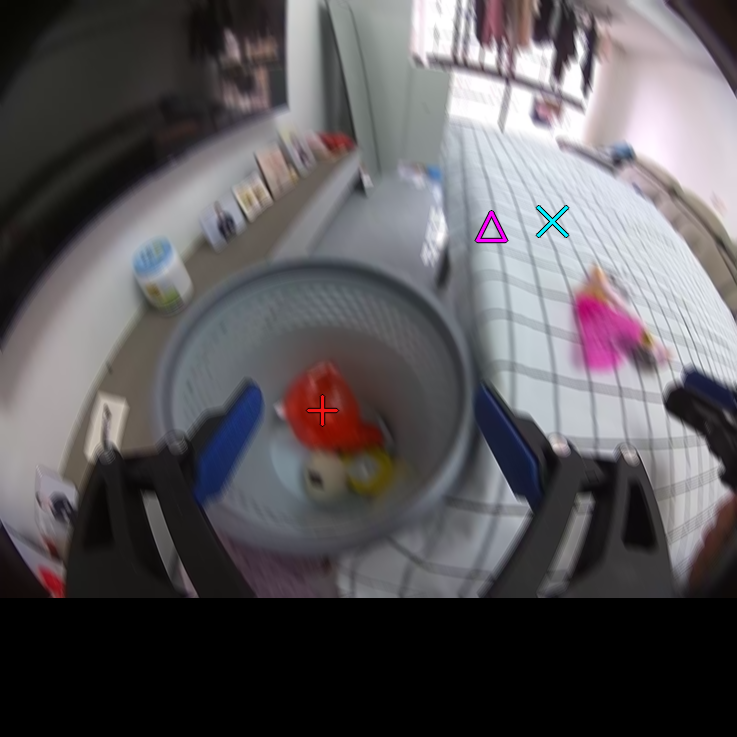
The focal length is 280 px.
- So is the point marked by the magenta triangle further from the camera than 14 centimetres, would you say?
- yes
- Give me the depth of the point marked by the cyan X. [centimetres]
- about 32.5 centimetres
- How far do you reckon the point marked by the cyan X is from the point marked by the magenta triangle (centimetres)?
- about 13.1 centimetres
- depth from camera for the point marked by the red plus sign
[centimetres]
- about 32.8 centimetres
